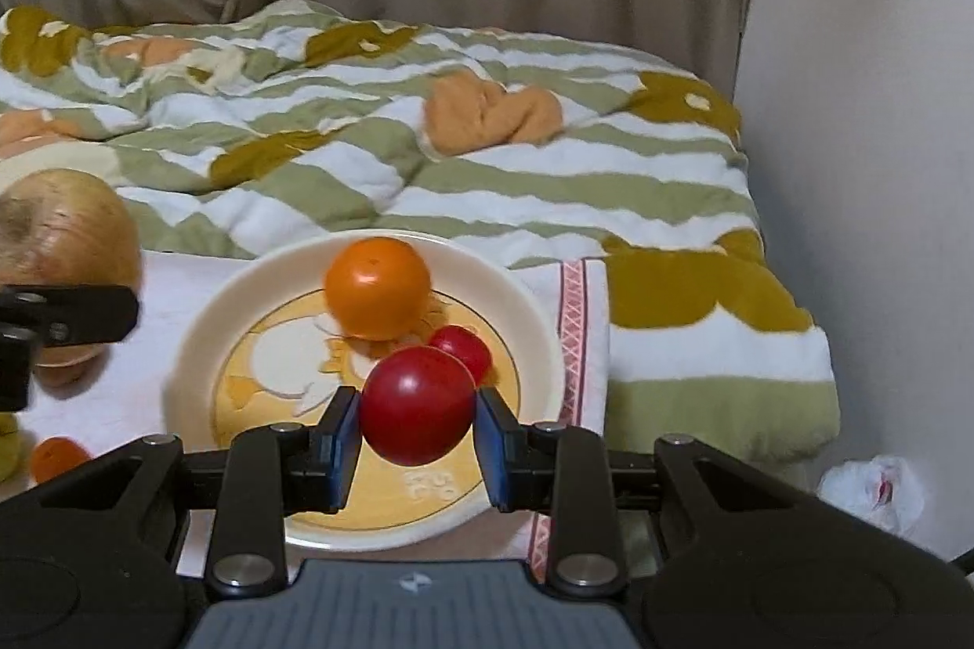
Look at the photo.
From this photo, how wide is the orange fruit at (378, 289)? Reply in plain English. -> Around 0.057 m across.
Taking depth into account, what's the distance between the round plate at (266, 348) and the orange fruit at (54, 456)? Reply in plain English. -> Roughly 0.136 m in a straight line.
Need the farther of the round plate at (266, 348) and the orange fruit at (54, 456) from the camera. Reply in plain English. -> The round plate is the more distant one.
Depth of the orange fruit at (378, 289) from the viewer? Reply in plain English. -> Somewhere near 0.301 m.
